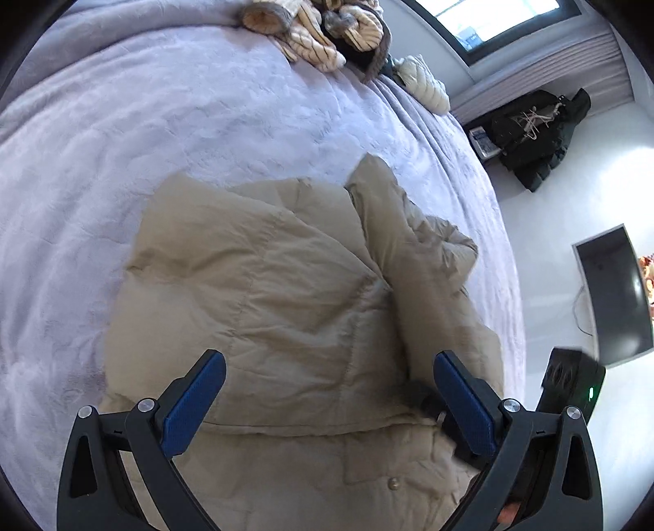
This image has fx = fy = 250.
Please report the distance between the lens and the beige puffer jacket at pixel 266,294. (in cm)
19.0 centimetres.
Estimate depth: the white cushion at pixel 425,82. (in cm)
65.9 centimetres.
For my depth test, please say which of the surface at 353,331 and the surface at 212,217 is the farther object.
The surface at 353,331.
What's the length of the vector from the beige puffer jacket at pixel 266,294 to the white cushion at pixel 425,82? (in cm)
95.3 centimetres.
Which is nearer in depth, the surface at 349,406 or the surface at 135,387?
The surface at 135,387.
